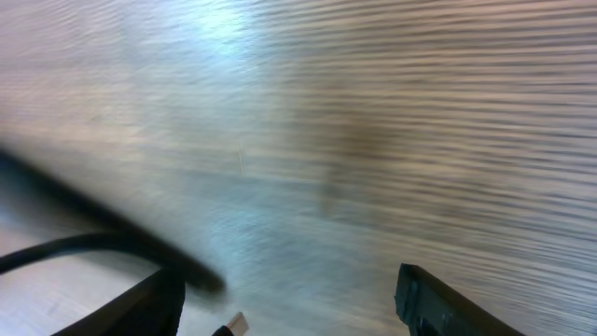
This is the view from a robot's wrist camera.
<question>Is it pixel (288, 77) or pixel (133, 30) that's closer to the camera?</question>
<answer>Pixel (288, 77).</answer>
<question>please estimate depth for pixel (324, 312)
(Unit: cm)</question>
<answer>14.4 cm.</answer>
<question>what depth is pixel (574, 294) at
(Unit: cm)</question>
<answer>9.9 cm.</answer>
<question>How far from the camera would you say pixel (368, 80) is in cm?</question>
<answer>10.8 cm.</answer>
